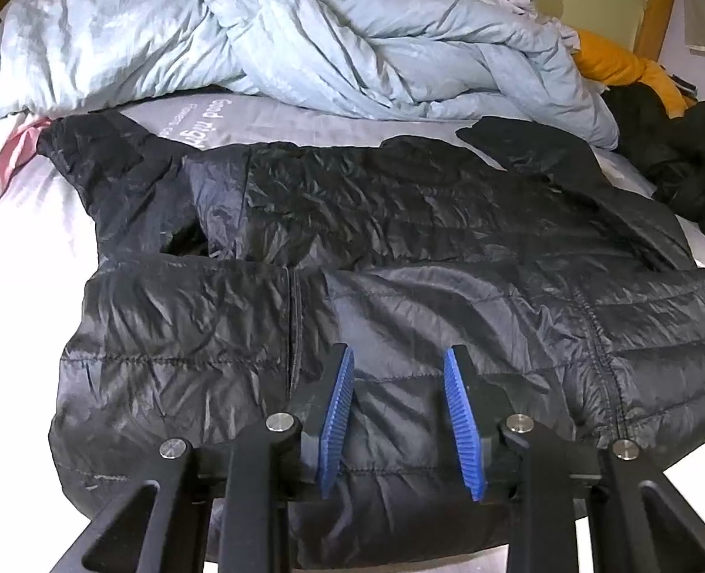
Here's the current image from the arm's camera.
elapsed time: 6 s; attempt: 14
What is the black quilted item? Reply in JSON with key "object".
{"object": "puffer jacket"}
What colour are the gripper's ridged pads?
Blue
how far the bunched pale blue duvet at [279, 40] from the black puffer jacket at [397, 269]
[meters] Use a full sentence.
Measured point to point, the bunched pale blue duvet at [279, 40] and the black puffer jacket at [397, 269] are 0.499 m apart.
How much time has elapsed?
6 s
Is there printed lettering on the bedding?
Yes, there is some lettering printed on it.
